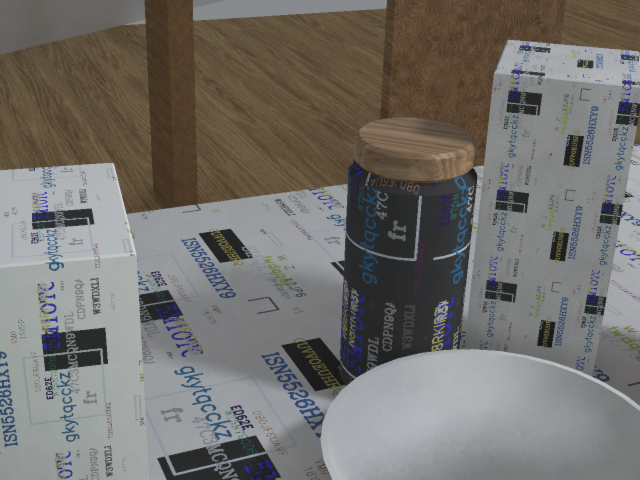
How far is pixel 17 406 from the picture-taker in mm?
345

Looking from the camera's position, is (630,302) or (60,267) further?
(630,302)

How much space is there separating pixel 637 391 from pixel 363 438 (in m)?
0.182

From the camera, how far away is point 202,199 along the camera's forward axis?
2705 millimetres

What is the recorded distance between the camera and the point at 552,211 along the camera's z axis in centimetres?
49.3

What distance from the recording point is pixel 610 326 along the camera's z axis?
630mm

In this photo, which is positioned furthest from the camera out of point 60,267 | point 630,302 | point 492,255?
point 630,302

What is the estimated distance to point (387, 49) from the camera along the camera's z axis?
7.520 feet

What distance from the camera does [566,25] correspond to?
15.858ft

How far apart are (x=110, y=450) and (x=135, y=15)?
14.676 feet

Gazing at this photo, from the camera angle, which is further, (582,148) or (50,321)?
(582,148)

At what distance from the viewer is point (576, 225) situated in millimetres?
493

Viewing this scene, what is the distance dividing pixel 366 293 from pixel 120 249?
202 mm

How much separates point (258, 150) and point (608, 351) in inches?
99.46

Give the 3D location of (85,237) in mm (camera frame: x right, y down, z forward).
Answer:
(-83, -1, 343)

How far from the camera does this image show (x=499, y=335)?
0.530 meters

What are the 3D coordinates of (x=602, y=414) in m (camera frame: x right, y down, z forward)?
(0.142, 0.088, 0.490)
